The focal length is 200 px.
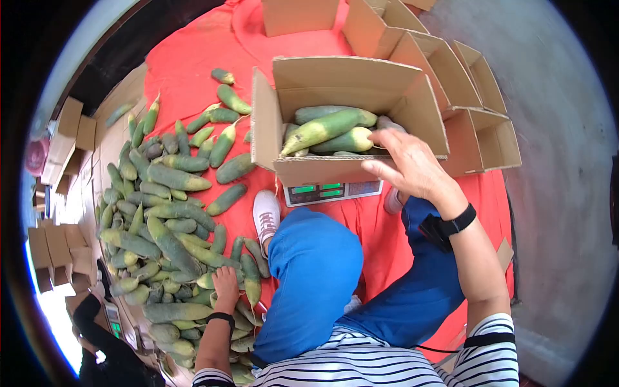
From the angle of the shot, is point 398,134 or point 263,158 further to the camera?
point 263,158

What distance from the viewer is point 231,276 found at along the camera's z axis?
0.51 meters

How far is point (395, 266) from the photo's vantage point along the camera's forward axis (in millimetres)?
639

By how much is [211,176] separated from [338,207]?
0.48m

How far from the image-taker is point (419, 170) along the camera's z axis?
0.24 metres

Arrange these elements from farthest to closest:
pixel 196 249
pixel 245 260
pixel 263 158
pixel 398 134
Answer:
pixel 245 260, pixel 196 249, pixel 263 158, pixel 398 134

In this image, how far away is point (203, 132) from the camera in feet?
2.03

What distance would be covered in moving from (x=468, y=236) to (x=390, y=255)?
45.8cm

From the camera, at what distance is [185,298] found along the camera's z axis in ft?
1.75

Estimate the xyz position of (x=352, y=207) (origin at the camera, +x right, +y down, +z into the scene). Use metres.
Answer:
(0.097, 0.023, 0.677)

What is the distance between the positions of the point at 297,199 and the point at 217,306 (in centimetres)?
40.6

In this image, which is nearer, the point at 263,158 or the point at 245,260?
the point at 263,158

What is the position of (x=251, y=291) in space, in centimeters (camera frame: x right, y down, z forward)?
(-23.7, 29.7, 57.3)

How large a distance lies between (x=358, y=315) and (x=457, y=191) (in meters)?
0.35

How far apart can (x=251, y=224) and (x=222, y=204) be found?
0.410ft

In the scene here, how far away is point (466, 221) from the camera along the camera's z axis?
22.4cm

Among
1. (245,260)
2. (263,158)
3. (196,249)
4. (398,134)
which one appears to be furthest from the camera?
(245,260)

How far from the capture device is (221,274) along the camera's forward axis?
508mm

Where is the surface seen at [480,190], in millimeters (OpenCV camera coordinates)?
(740, -49, 721)

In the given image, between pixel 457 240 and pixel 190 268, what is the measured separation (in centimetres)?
66.2

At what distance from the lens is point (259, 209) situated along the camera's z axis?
2.021ft

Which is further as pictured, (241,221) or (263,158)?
(241,221)

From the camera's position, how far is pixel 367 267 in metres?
0.67
